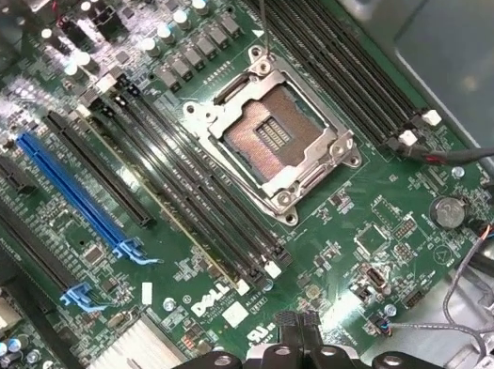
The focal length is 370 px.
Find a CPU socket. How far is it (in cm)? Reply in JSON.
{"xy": [267, 130], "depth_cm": 23.6}
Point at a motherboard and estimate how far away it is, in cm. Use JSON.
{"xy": [192, 179], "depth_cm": 23.2}
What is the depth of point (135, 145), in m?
0.229
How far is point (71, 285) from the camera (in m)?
0.225
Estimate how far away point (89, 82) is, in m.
0.232
